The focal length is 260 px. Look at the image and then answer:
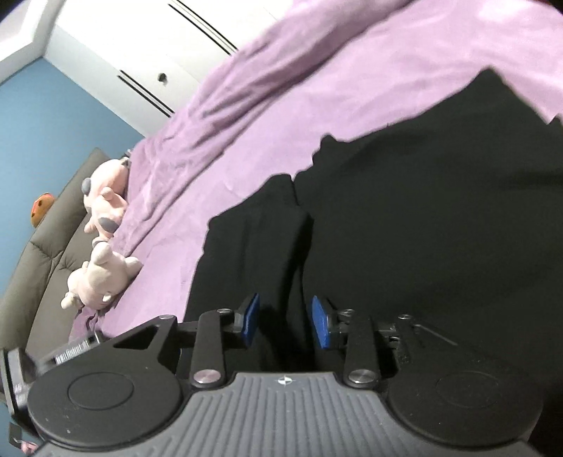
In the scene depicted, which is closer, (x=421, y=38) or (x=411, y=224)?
(x=411, y=224)

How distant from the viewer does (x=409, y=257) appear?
0.398ft

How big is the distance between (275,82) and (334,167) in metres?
0.454

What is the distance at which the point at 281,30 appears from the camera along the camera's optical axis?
1.608ft

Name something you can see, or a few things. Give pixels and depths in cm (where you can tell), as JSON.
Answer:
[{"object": "grey padded headboard", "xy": [52, 246]}, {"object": "black garment", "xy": [404, 211], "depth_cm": 13.6}, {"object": "purple bed sheet", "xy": [267, 116]}]

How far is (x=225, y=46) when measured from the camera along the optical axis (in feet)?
4.851

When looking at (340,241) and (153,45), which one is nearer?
(340,241)

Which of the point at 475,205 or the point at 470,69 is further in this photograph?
the point at 470,69

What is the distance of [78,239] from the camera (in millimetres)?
1190

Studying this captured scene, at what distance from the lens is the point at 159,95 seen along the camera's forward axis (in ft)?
5.835

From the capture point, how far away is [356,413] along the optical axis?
0.146ft

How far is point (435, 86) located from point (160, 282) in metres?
0.525

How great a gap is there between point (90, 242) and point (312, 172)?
149.1 cm

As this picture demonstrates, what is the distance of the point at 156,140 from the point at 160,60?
1.104m

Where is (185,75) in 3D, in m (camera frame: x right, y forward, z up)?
(-0.771, 1.655, 1.280)

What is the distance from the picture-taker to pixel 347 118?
28.5 cm

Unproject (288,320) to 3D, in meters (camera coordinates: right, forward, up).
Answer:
(0.002, 0.151, -0.048)

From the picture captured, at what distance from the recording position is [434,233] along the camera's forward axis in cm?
11.7
